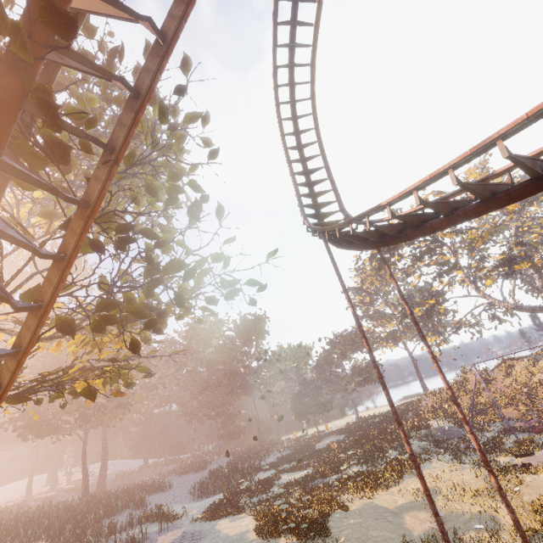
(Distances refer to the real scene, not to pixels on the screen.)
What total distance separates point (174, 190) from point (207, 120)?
536 centimetres

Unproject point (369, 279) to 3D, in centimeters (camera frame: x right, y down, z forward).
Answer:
(2260, 186, 6262)

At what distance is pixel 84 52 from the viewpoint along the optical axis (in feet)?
14.8

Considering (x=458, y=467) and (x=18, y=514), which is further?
(x=18, y=514)

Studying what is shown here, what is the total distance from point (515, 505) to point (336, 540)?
8183mm

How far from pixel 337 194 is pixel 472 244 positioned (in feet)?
93.0

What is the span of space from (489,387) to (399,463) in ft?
80.0

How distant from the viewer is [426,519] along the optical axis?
1313 centimetres

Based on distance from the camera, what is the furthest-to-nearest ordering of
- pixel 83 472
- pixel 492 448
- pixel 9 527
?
pixel 83 472 → pixel 9 527 → pixel 492 448

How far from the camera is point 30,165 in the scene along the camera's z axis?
4.41m

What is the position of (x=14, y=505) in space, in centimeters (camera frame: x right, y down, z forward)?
(-4254, 3874, 4500)

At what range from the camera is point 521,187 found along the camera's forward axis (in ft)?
18.1

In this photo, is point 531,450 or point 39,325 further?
point 531,450

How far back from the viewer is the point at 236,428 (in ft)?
198

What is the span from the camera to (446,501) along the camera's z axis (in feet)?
46.3

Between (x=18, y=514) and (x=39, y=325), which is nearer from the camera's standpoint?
(x=39, y=325)

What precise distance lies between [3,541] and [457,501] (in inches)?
1261

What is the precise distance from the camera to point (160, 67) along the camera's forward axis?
13.7 feet

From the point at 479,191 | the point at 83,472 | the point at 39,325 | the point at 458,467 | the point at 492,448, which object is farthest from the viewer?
the point at 83,472

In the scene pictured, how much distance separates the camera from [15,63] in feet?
11.5

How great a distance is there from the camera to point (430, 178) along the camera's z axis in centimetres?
620

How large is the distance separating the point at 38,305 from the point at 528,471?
23338 mm

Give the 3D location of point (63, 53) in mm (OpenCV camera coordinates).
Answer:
(-2866, -2995, 3736)
